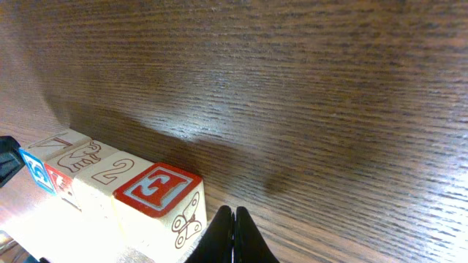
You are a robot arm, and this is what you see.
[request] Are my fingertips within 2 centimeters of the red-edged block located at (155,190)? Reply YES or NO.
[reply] NO
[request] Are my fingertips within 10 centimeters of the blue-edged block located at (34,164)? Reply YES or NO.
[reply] NO
